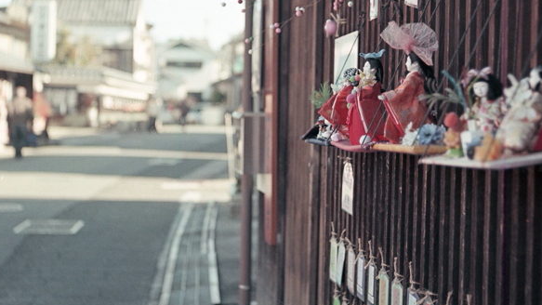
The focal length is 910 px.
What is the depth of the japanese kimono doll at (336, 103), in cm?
369.1
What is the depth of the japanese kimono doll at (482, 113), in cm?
224.0
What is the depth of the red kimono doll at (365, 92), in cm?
341.6
